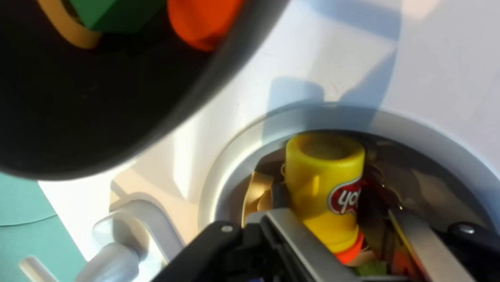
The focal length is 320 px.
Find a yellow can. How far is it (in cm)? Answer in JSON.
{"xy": [325, 155], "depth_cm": 14.0}
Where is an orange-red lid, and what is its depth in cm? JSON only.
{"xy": [202, 18], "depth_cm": 10.0}
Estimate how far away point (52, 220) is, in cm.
115.1
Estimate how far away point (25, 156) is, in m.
0.11
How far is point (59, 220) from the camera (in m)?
1.16
